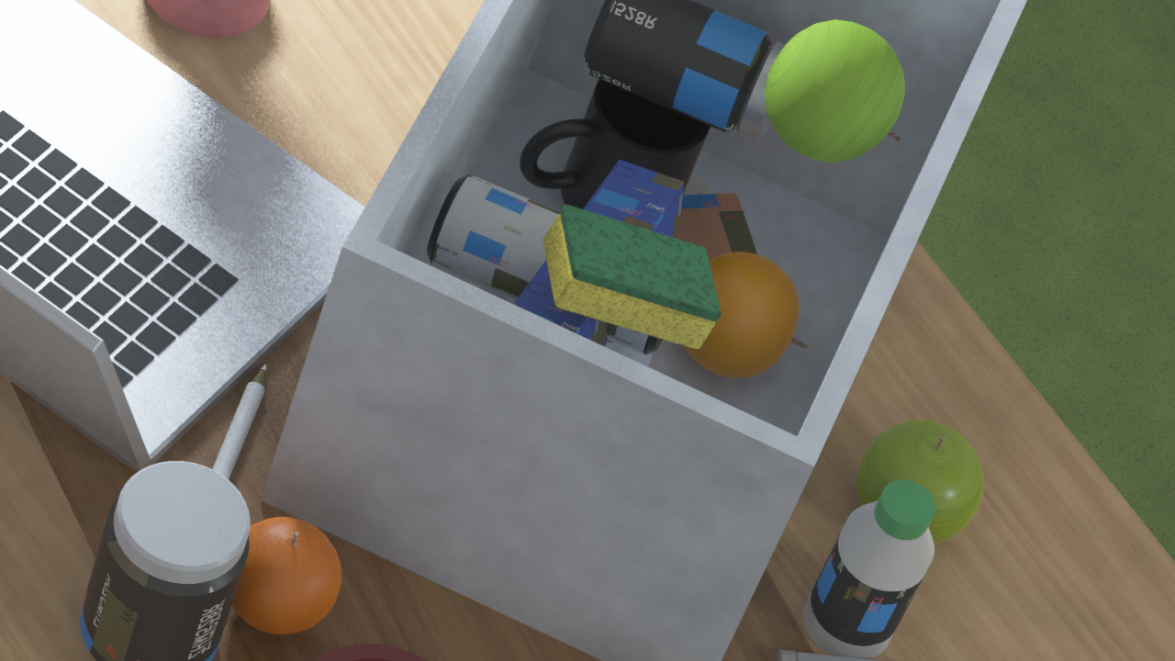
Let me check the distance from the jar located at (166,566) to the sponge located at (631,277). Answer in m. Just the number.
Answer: 0.29
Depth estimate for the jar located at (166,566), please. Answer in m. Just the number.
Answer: 2.29
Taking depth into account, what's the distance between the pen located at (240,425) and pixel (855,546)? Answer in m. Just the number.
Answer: 0.34
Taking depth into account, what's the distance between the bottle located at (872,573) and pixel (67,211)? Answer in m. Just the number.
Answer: 0.49
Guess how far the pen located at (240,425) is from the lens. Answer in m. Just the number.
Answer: 2.48
